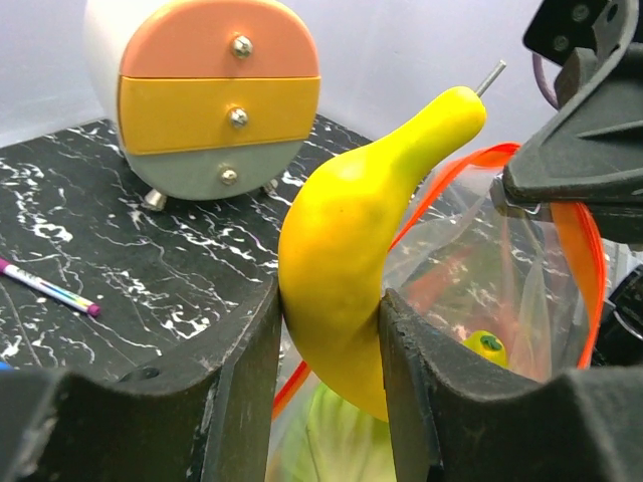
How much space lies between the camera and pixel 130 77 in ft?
1.328

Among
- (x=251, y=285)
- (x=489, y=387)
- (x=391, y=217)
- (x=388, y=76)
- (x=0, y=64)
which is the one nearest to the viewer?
(x=489, y=387)

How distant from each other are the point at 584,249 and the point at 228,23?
0.391m

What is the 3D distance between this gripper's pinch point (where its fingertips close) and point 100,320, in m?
0.332

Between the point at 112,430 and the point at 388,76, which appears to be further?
the point at 388,76

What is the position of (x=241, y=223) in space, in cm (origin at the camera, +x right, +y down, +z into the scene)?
(-10.0, -2.2, 55.2)

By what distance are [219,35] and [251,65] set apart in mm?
45

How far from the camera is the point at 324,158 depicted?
727 mm

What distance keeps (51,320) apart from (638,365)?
606 mm

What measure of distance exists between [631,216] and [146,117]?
41.3 centimetres

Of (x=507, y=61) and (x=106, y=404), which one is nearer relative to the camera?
(x=106, y=404)

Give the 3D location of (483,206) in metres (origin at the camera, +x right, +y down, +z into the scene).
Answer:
(0.061, -0.013, 0.161)

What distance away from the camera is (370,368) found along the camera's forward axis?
0.464 feet

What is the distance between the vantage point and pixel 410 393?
0.291ft

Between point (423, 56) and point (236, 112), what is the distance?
1.384 feet

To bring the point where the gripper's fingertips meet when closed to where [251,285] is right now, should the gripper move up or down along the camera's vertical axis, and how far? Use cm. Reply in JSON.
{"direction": "down", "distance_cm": 2.9}

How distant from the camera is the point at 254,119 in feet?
1.624

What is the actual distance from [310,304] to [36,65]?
0.629 metres

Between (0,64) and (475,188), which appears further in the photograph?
(0,64)

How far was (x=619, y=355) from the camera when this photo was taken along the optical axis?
472 millimetres

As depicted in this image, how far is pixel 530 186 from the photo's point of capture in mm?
137

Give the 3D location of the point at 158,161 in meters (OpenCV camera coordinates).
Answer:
(-0.174, -0.085, 0.471)

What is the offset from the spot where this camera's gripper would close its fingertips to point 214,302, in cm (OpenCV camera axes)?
(-11.2, 4.3, 29.9)

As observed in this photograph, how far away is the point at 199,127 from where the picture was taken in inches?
18.30

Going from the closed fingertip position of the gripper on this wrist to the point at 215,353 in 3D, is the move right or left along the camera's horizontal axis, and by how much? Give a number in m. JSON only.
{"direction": "left", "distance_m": 0.025}

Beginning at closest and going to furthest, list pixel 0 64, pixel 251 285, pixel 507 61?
pixel 251 285, pixel 0 64, pixel 507 61

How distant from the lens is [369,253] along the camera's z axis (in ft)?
0.391
